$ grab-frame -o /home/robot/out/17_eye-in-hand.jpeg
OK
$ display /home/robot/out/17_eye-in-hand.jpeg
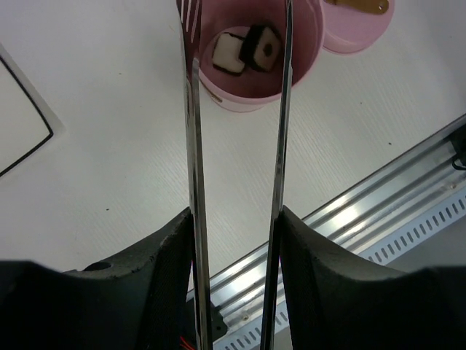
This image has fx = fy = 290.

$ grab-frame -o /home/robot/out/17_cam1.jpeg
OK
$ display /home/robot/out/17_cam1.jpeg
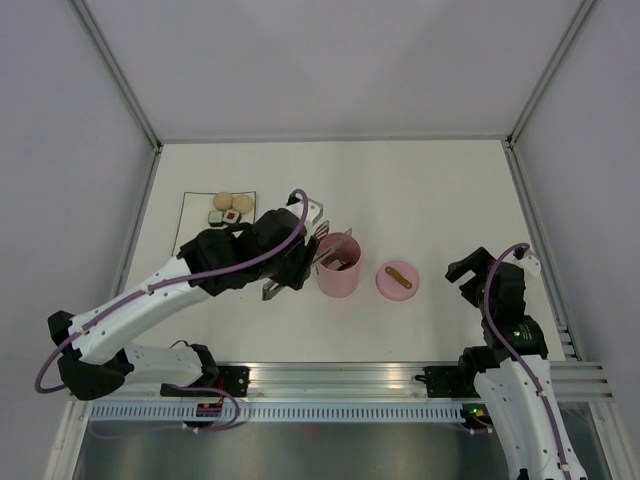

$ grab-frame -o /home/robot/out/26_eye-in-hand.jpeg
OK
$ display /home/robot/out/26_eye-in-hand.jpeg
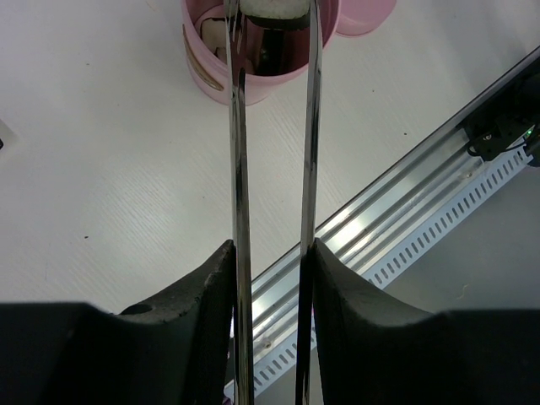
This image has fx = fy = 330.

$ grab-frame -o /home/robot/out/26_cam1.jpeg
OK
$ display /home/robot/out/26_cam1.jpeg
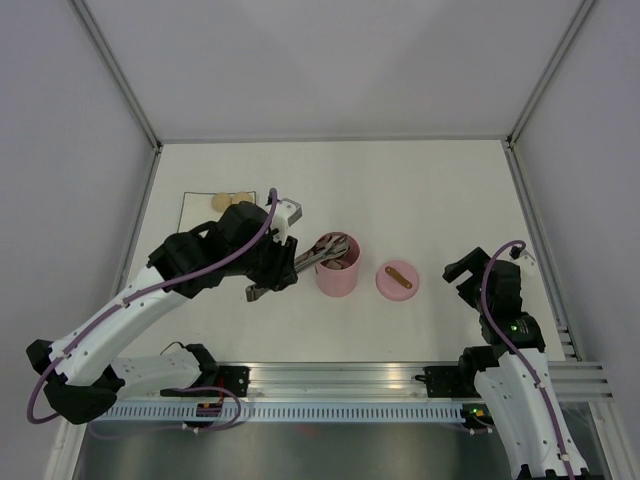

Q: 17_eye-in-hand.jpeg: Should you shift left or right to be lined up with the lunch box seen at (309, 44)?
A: right
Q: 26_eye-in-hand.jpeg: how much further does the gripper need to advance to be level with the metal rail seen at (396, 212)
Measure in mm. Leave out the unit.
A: 188
